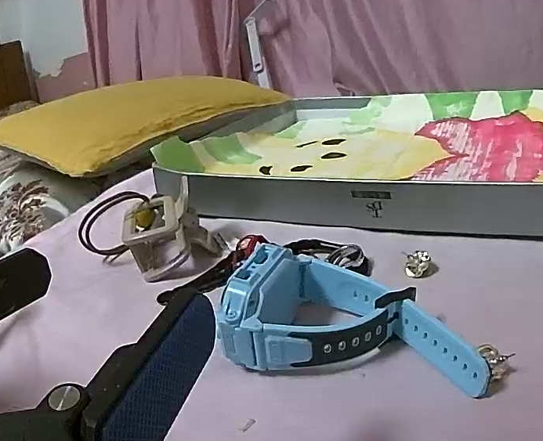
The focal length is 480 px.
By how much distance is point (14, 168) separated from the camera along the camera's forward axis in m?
0.81

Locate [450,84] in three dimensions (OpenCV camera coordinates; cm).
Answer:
(52.9, -40.8, 132.7)

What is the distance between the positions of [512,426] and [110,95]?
0.86 m

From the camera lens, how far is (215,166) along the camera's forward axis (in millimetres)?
429

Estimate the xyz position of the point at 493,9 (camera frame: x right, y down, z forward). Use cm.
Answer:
(61.0, -60.1, 116.7)

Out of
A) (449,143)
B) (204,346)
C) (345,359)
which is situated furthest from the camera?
(449,143)

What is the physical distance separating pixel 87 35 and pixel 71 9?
0.772 ft

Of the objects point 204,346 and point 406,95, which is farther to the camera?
point 406,95

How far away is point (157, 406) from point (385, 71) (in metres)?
1.46

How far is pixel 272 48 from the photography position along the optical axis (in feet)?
5.17

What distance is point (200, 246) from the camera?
31.0cm

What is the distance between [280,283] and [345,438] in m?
0.07

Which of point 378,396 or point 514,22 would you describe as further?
point 514,22

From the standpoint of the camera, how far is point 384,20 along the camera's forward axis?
1351 mm

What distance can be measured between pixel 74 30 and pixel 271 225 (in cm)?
224.9

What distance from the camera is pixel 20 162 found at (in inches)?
32.53

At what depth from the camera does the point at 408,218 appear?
10.58 inches

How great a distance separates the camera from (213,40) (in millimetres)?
1695

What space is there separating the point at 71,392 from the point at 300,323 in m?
0.14

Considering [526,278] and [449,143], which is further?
[449,143]

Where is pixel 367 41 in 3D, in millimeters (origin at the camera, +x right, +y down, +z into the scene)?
(283, -557, 1404)

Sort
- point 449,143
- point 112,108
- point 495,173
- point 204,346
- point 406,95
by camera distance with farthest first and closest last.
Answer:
point 112,108 → point 406,95 → point 449,143 → point 495,173 → point 204,346

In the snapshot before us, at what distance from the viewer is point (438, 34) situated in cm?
128.6
